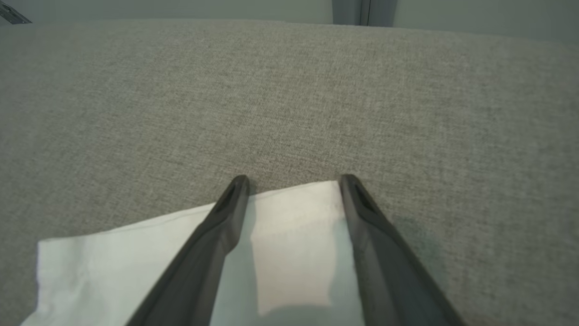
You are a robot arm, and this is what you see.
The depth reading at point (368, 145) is 99 millimetres.
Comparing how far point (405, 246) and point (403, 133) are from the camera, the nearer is point (405, 246).
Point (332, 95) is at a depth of 112 millimetres.
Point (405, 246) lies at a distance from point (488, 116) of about 72 millimetres.
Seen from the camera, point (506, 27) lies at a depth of 326 millimetres.
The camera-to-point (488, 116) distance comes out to 96 millimetres.
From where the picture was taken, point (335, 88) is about 114 millimetres away.
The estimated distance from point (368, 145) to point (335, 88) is 34 millimetres.
